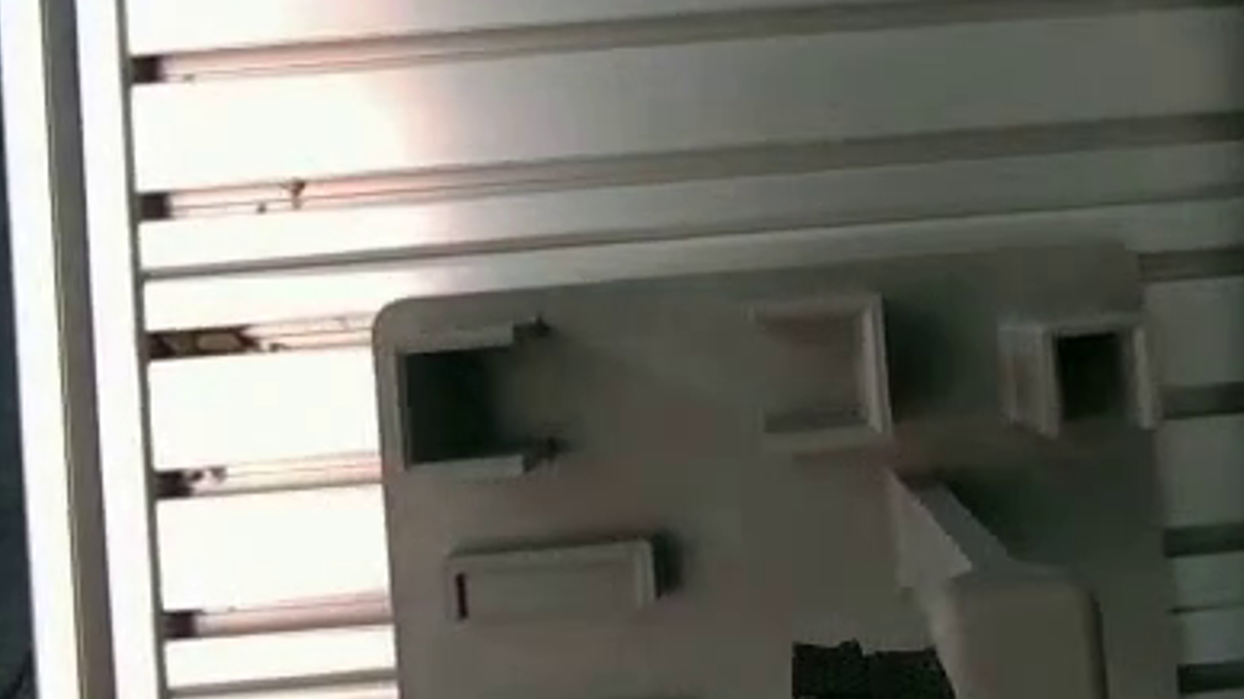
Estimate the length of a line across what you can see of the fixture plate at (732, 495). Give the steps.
Real size ≈ 21.8 cm
Edge pixels: (389, 578), (1160, 523)
Size in pixels = √((1160 - 389)² + (578 - 523)²) = 773 px
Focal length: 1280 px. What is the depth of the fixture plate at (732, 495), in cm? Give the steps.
Distance = focal length × real size / size in pixels = 1280 × 21.8 / 773 = 36.1 cm
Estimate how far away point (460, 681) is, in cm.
35.1
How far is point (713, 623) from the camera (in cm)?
35.4
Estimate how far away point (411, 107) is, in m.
0.37
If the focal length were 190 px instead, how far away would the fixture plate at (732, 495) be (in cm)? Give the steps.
Distance = focal length × real size / size in pixels = 190 × 21.8 / 773 = 5.4 cm
